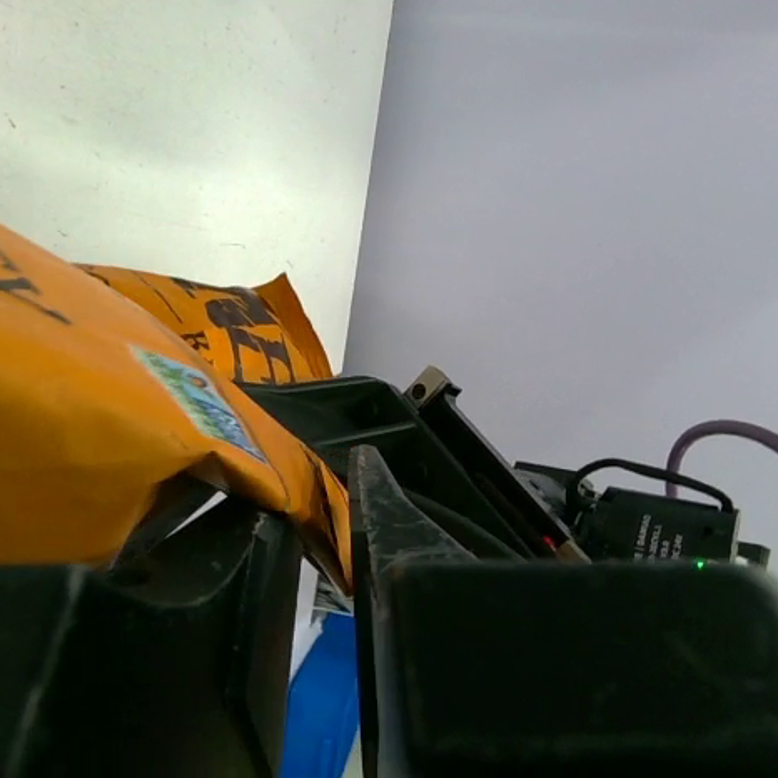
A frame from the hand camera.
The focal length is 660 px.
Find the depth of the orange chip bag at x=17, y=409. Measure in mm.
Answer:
97 mm
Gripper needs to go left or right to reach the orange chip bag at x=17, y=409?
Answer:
left
